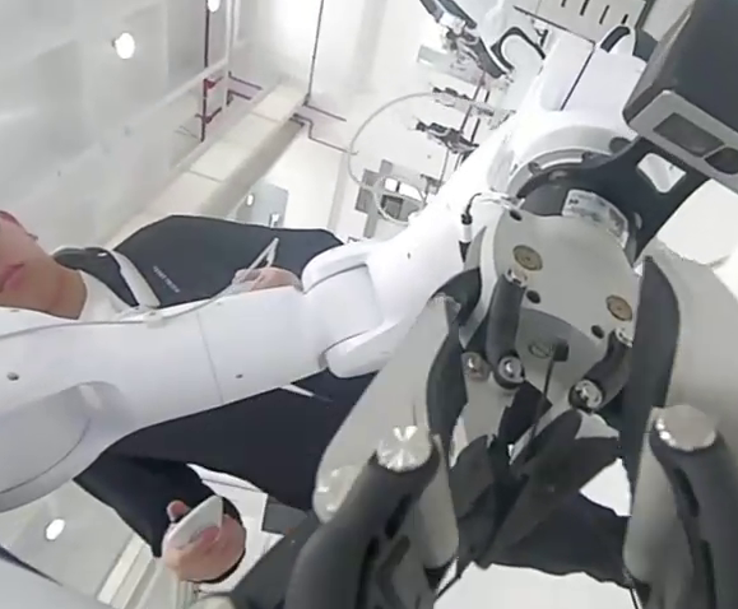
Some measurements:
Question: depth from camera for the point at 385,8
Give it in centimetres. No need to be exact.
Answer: Approximately 643cm.

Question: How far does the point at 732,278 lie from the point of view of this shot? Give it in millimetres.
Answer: Roughly 481mm.

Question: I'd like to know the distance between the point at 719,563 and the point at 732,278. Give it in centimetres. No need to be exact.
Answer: They're about 52cm apart.

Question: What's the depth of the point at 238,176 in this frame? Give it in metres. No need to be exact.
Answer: It's about 6.76m away.

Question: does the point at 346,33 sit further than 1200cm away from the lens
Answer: No

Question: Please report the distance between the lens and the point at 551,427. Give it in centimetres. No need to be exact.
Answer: It's roughly 19cm from the lens.

